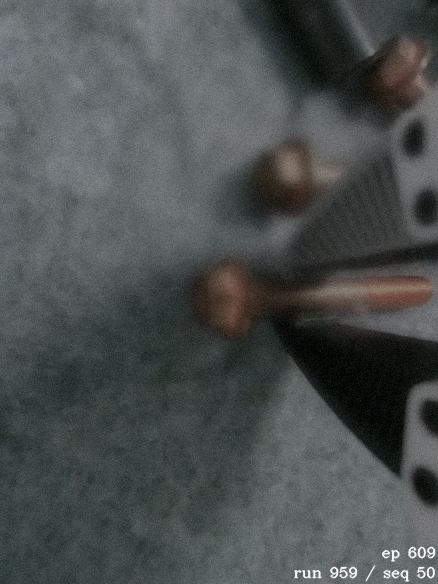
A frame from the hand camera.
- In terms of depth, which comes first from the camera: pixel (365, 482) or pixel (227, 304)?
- Pixel (227, 304).
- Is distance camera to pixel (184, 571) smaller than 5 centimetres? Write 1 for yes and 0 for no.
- 0
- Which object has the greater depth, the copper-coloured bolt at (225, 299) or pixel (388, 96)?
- Pixel (388, 96).
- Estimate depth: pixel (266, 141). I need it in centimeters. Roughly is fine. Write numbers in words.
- Twelve centimetres.
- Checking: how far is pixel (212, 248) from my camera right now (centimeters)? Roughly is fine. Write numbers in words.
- Eleven centimetres.
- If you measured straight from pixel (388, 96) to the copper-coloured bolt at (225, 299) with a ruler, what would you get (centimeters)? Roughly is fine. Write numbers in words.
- Eight centimetres.
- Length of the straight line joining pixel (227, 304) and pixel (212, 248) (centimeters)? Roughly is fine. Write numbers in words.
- Two centimetres.
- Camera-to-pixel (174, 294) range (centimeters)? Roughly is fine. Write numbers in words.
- Eleven centimetres.
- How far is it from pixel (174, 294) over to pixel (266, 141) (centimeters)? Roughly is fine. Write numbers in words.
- Five centimetres.
